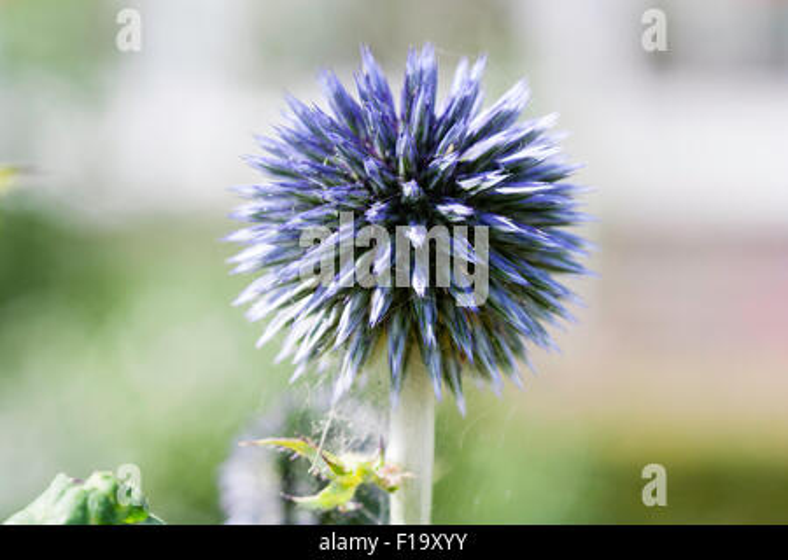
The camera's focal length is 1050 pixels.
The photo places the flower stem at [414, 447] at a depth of 4.9 inches.
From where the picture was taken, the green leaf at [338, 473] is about 4.6 inches away.
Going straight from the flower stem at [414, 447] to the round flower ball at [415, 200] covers 1.2 inches.
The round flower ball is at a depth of 4.9 inches.
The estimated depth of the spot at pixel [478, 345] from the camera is 5.1 inches.
